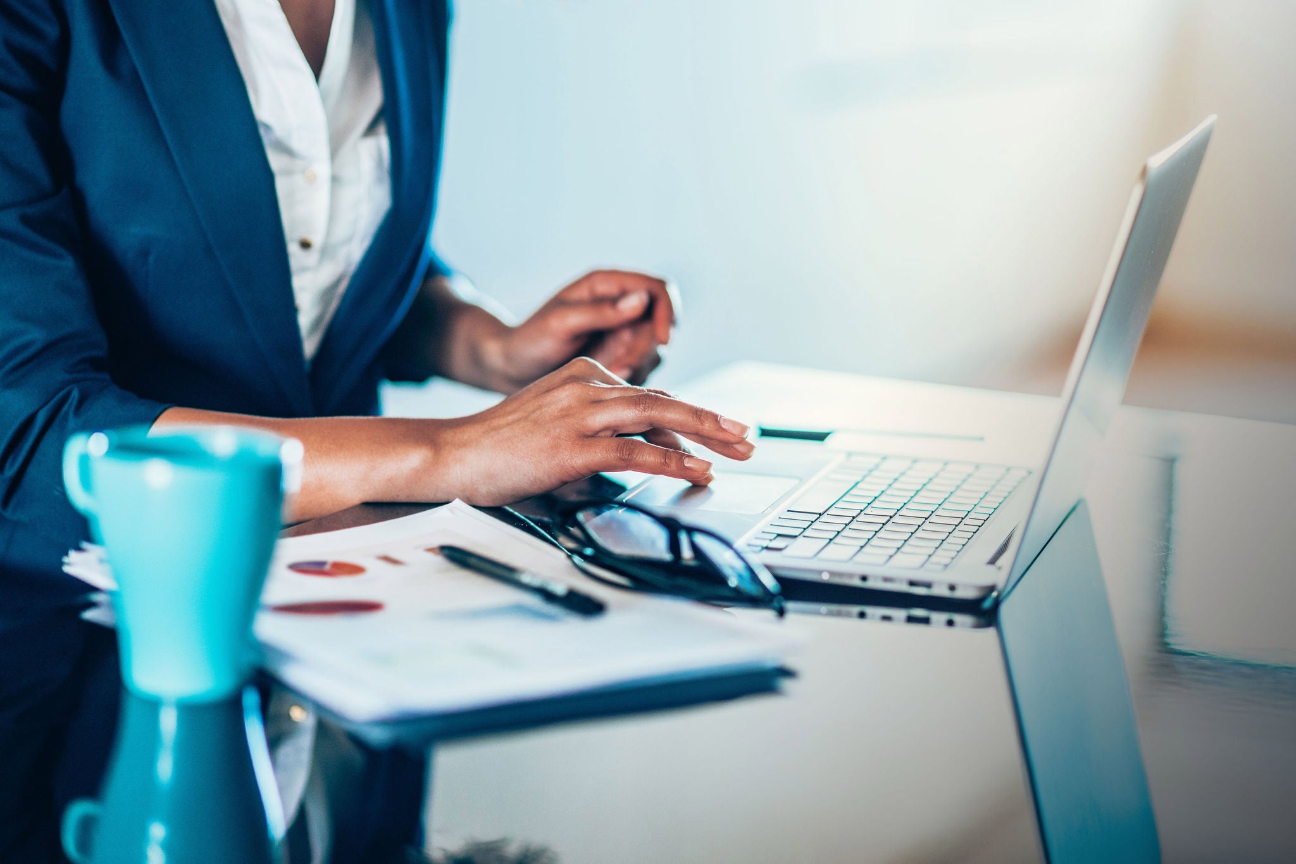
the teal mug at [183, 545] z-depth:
68.0 centimetres
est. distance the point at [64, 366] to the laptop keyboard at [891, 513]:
49.9 centimetres
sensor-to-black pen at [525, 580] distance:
80.9 centimetres
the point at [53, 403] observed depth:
98.9 centimetres
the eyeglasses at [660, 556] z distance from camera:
88.5 centimetres
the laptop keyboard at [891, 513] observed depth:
103.7 centimetres
